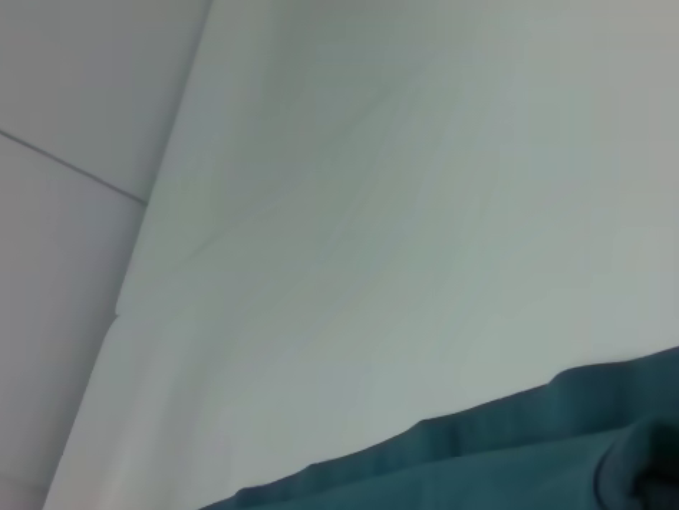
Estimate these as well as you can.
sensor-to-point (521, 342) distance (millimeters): 387
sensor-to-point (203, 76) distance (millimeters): 1174
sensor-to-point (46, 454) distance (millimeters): 1035
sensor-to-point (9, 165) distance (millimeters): 1085
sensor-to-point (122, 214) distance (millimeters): 1155
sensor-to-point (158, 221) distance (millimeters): 1060
